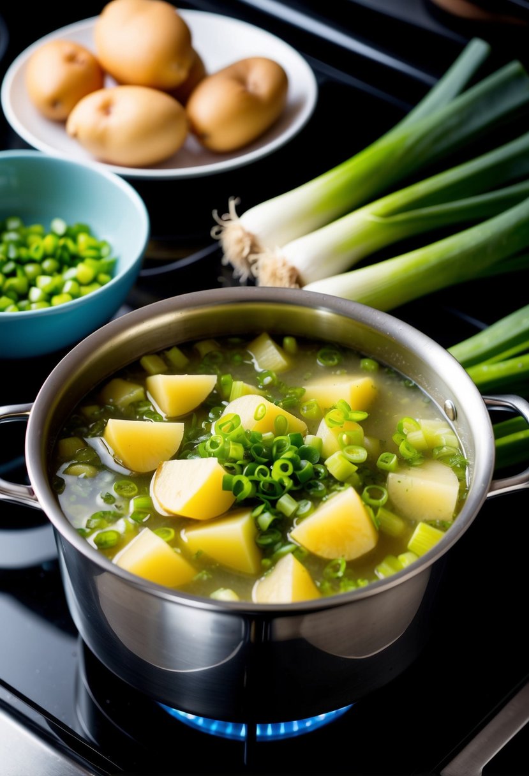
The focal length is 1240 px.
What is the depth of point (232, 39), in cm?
96.2
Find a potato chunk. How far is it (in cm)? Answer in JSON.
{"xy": [263, 416], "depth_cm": 62.9}
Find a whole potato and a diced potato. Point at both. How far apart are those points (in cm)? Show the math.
Whole potato: pixel (129, 125), depth ≈ 83.4 cm
Diced potato: pixel (337, 528), depth ≈ 58.9 cm
Gap in the image plane ≈ 27.3 cm
Depth gap = 83.4 - 58.9 = 24.5 cm
Distance = sqrt(gap in the image plane^2 + depth gap^2) = sqrt(27.3^2 + 24.5^2) = 36.7 cm
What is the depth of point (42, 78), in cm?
87.4
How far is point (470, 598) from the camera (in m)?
0.669
